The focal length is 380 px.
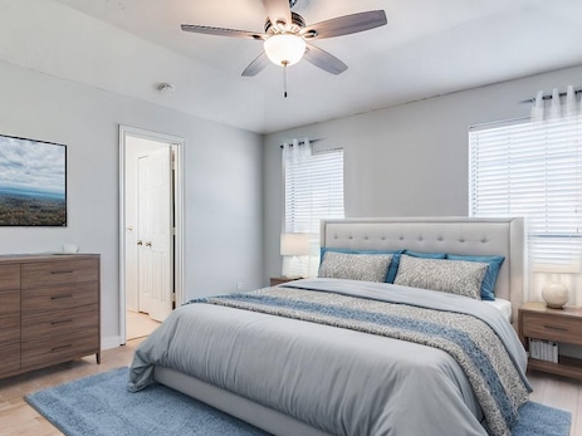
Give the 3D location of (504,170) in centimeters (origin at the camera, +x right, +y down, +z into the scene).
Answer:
(203, -45, 357)

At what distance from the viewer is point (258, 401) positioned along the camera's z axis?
2.12 meters

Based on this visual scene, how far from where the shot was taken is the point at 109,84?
3795 millimetres

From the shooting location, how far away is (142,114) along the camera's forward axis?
4.14 metres

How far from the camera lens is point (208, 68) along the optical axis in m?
4.01

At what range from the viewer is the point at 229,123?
5.08m

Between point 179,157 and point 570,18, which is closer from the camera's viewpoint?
point 570,18

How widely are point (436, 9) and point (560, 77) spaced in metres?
1.41

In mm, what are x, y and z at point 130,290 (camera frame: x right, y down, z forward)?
(-2372, 1083, 5600)

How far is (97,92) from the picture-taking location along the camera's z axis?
12.4 ft

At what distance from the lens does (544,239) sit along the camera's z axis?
10.8ft

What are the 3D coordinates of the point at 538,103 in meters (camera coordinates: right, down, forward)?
(2.18, -1.00, 3.31)

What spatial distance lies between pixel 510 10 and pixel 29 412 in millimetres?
4372

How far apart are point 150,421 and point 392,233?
112 inches

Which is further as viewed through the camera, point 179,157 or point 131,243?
point 131,243

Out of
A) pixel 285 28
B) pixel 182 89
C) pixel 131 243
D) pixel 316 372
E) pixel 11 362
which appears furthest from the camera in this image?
pixel 131 243

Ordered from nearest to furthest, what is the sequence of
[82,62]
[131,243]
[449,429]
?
[449,429]
[82,62]
[131,243]

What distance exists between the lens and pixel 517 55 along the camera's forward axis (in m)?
3.19

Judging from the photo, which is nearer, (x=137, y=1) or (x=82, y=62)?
(x=137, y=1)

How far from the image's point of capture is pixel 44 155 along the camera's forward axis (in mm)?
3432

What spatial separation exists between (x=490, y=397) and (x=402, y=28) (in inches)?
107

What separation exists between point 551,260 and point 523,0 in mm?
2088

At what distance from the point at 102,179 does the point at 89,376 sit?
185 centimetres
